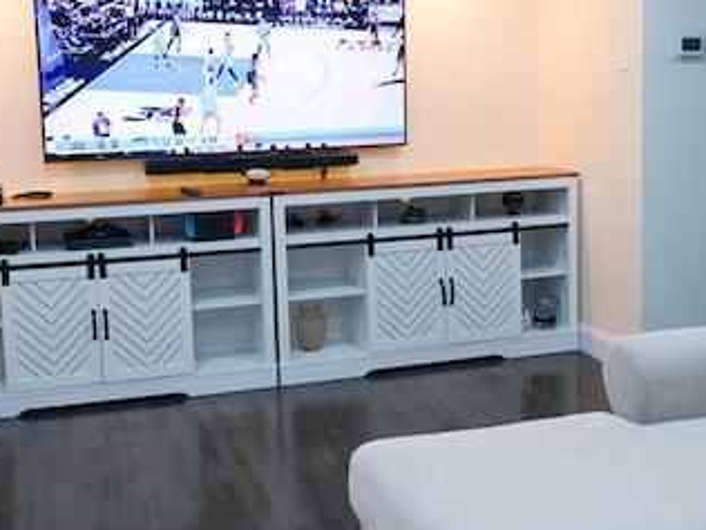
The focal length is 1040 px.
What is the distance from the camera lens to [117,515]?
3.37 meters

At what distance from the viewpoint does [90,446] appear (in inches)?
159

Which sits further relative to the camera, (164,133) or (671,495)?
(164,133)

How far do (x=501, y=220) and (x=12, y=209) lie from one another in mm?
2174

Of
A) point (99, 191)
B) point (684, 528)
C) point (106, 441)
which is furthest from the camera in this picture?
point (99, 191)

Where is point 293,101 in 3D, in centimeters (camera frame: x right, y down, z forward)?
(-27, -76, 483)

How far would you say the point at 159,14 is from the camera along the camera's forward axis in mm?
4598

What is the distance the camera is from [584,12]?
4847 mm

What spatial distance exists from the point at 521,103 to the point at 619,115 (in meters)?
0.78

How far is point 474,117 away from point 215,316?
1634 mm

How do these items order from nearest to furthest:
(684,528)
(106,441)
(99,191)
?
(684,528)
(106,441)
(99,191)

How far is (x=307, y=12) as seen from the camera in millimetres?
4773

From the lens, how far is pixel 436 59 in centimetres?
514

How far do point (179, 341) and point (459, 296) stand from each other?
129 centimetres

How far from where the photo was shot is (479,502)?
7.03ft

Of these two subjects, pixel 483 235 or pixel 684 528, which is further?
pixel 483 235

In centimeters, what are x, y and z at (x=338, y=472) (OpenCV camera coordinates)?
(-5, 72, 365)

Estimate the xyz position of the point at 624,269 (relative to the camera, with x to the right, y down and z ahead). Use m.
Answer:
(1.25, 0.02, 4.72)

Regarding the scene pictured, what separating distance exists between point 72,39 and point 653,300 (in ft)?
9.19

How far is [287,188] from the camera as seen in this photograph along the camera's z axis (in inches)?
181

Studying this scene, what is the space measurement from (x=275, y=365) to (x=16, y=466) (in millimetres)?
1236

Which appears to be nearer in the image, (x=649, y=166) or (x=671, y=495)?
(x=671, y=495)

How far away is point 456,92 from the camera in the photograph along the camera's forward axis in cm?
520
